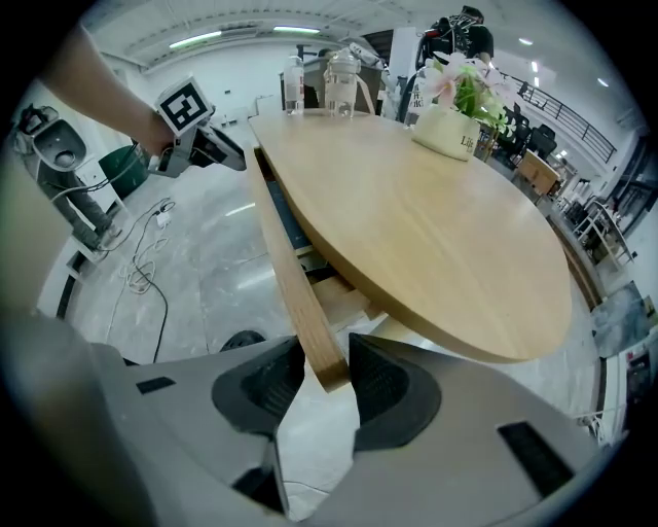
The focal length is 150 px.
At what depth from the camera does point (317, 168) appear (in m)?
0.12

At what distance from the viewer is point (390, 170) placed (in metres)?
0.12

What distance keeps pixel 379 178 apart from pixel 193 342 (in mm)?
684

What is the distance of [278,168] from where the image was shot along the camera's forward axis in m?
0.12

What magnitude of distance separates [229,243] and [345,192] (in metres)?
0.72

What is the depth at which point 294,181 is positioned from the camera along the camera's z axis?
0.344 ft

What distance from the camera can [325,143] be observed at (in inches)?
6.43

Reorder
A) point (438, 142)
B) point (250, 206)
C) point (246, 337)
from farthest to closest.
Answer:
1. point (250, 206)
2. point (246, 337)
3. point (438, 142)

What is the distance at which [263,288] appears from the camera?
534 millimetres

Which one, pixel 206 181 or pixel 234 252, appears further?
pixel 206 181

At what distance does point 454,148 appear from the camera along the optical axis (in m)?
0.18

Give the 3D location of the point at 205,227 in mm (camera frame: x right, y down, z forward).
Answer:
(-672, -166, 708)

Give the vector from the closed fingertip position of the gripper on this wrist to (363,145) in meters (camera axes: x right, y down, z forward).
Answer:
(0.051, -0.193, 0.059)

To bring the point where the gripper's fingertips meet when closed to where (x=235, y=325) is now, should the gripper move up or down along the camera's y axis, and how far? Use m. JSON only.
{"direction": "down", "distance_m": 0.172}

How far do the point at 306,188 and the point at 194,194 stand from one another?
1.38 meters

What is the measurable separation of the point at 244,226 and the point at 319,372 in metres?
0.79

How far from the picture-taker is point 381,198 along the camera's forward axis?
97mm

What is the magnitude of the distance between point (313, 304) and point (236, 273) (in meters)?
0.59

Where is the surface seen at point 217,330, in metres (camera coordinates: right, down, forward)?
(-0.376, 0.246, 0.433)

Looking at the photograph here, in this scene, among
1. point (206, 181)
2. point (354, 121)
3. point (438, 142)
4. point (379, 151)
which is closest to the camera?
point (379, 151)

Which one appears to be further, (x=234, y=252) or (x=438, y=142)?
(x=234, y=252)

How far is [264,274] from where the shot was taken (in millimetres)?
568

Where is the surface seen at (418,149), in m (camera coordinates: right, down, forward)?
(0.138, -0.165, 0.187)

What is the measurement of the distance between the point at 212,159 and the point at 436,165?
331mm

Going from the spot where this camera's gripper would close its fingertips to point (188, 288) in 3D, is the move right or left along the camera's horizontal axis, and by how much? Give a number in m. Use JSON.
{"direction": "left", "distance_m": 0.571}

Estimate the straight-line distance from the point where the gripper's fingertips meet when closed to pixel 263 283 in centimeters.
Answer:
49.8

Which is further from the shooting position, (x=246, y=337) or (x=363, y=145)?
(x=246, y=337)
